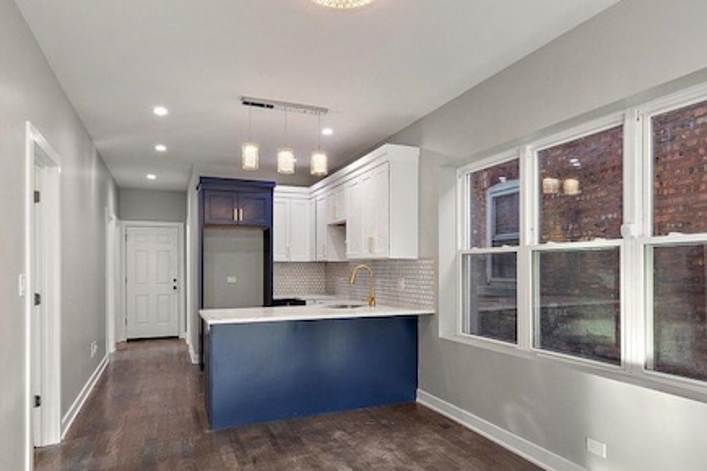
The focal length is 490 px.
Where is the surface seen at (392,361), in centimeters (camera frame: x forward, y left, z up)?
(450, -37, -118)

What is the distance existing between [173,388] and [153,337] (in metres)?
3.95

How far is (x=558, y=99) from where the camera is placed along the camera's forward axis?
2.94 metres

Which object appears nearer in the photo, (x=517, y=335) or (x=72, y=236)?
(x=517, y=335)

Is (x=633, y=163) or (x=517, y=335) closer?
(x=633, y=163)

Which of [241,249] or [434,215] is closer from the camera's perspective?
[434,215]

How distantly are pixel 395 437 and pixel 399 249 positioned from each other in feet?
5.56

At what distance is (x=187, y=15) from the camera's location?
111 inches

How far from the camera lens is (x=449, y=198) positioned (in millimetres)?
4245

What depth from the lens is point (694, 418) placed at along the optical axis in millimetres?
2095

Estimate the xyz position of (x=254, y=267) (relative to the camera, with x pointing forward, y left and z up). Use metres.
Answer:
(7.57, 1.49, -0.50)

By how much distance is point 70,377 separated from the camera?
4175 mm

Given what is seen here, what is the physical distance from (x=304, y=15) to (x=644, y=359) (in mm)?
2664

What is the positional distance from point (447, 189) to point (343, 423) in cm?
216

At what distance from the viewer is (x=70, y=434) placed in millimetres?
3799

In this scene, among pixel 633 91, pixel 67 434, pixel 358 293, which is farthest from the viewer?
pixel 358 293

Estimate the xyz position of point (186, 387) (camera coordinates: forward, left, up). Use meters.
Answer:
(5.26, 1.77, -1.63)

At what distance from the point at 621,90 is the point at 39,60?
3.50m

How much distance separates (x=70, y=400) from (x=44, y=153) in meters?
2.07

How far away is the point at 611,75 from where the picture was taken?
2.59m

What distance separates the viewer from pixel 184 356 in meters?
7.06

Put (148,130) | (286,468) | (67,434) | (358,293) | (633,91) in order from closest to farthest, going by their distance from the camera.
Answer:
(633,91) → (286,468) → (67,434) → (148,130) → (358,293)

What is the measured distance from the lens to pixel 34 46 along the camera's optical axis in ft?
10.4
